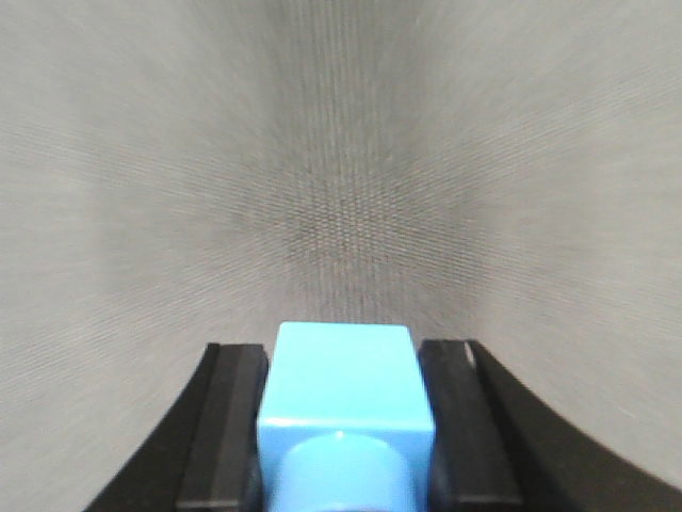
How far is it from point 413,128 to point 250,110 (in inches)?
2.31

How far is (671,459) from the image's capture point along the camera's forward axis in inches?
8.01

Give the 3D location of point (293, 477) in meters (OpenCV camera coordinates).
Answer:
(-0.007, 0.035, 0.079)

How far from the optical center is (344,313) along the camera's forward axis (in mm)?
202

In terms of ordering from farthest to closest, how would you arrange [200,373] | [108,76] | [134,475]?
1. [108,76]
2. [200,373]
3. [134,475]

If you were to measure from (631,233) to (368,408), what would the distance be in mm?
151

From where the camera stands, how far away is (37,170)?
18.8 centimetres

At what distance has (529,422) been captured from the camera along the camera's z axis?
0.261ft

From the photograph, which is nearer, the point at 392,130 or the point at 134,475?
the point at 134,475

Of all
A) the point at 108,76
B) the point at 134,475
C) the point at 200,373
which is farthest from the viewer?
the point at 108,76

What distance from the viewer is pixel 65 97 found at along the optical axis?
184mm

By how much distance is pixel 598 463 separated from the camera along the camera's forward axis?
7.0 cm

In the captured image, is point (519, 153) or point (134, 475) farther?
point (519, 153)

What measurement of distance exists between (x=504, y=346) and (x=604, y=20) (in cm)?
12.0

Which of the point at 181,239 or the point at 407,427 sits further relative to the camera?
the point at 181,239

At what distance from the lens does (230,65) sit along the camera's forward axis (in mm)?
180

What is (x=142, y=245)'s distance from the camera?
19.0 centimetres

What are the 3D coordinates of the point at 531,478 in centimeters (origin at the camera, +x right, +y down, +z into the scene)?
(2.6, 3.2, 7.2)

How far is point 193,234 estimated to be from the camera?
0.620 ft

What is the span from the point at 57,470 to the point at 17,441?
1.8 centimetres

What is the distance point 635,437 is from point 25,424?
0.755 feet

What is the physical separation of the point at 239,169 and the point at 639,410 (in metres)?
0.174

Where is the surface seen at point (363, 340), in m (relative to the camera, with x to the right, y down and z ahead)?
(0.005, 0.020, 0.104)
